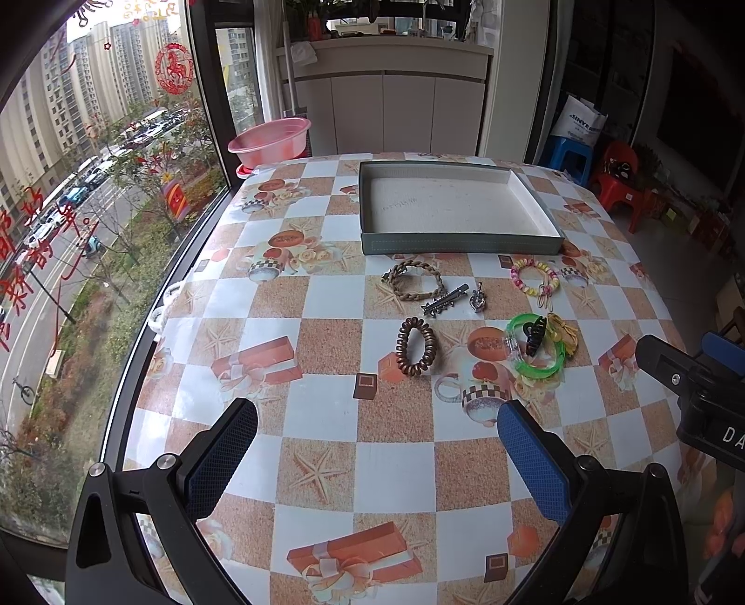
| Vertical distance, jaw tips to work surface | 122 mm |
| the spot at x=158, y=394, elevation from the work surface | 0 mm |
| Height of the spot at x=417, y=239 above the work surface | 25 mm |
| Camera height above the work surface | 248 mm |
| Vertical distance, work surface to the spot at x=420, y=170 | 22 mm |
